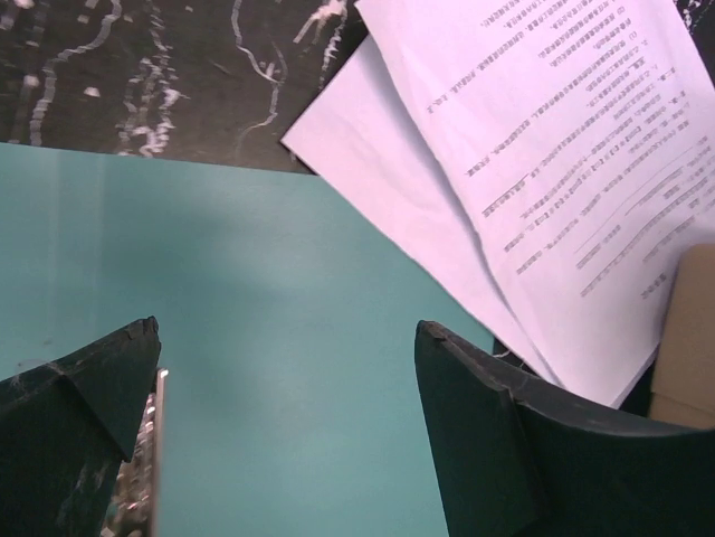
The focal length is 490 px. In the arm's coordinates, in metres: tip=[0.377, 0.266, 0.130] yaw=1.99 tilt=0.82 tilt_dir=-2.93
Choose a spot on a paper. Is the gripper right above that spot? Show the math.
Paper: pixel (559, 97)
Where the gripper would land: (242, 290)
Gap right in the image ≈ 0.197 m
Gap up in the image ≈ 0.115 m
Image right, in the arm's axes = (cos(yaw), sin(yaw)) = (cos(1.99), sin(1.99)) = (-0.407, 0.913)
Image up, in the arm's axes = (-sin(yaw), cos(yaw)) = (-0.913, -0.407)
Move = gap right × image right + gap up × image up = 0.197 × (-0.407, 0.913) + 0.115 × (-0.913, -0.407) = (-0.185, 0.133) m
New position = tip + move = (0.377, 0.266) + (-0.185, 0.133) = (0.192, 0.399) m
Distance to move = √((-0.185)² + 0.133²) = 0.228 m
Lined up (within 0.02 m)? 0.228 ≥ 0.02, so no
